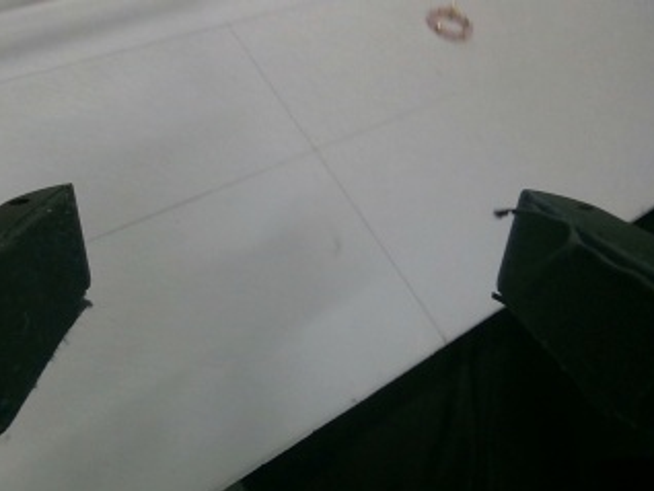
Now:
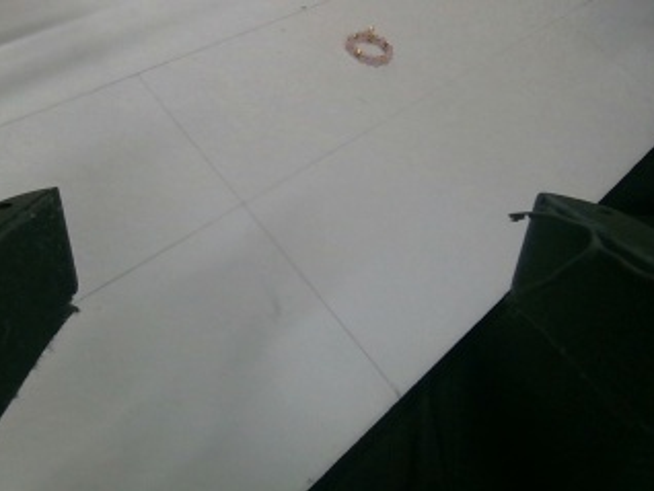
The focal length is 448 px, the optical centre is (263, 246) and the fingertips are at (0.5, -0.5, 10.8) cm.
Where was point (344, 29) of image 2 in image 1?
[428, 3]
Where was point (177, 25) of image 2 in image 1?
out of view
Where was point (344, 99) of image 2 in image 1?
[420, 69]
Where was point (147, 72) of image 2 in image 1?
[236, 24]
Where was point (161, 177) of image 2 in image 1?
[239, 117]
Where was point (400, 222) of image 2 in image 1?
[463, 187]
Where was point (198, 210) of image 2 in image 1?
[271, 151]
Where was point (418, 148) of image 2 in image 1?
[488, 123]
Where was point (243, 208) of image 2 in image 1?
[314, 154]
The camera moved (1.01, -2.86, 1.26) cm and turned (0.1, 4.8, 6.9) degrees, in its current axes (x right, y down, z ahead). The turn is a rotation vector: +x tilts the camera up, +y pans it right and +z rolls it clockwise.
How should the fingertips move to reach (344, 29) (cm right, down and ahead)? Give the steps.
Match in image 1: (428, 3)
Lens distortion: small
With the camera's turn undone = (428, 3) rotated by (-0.1, -4.8, -6.9) degrees = (357, -6)
Shift in y = -6 - 29 = -35 px
Pixels from centre = -6 - 246 = -252 px
Depth = (focal length · move down - pixels from centre · move ahead) / shift = (448 · (-2.86) - (-252) · 1.26) / (-35) = (-1281.28 - (-317.52)) / (-35) = -963.76 / (-35) = 27.5 cm
Right of the camera ≈ 5.0 cm
Down from the camera ≈ -13.5 cm
Offset = (right, down, depth) - fingertips = (5.0, -13.5, 27.5) - (0.5, -0.5, 10.8) = (4.5, -13.0, 16.7) cm
Would closing now pinch that exact spot? no
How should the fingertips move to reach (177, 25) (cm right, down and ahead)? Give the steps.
Match in image 1: out of view, so can't triangulate
Depth by eye ≈ 25.2 cm
Right of the camera ≈ -4.9 cm
Down from the camera ≈ -12.6 cm
Offset = (right, down, depth) - fingertips = (-4.9, -12.6, 25.2) - (0.5, -0.5, 10.8) = (-5.4, -12.1, 14.4) cm
Would closing now pinch that exact spot? no
